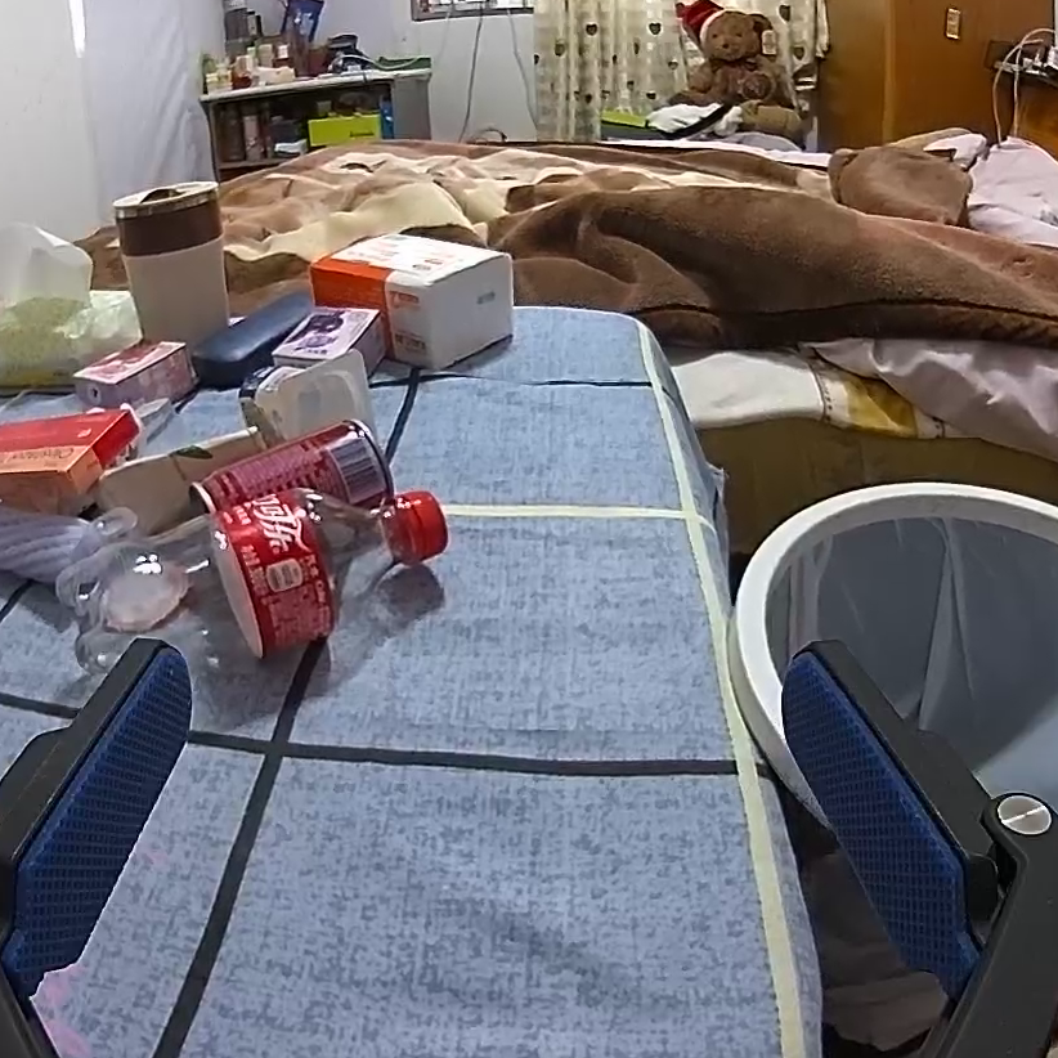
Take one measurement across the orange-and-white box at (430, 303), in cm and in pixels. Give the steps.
Actual size ~ 15.1 cm
Opposite edges: (311, 282), (511, 318)
Apparent size = sqrt((511 - 311)**2 + (318 - 282)**2) = 203 px
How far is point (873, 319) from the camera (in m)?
0.72
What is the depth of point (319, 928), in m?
0.19
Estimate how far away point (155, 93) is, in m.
2.12
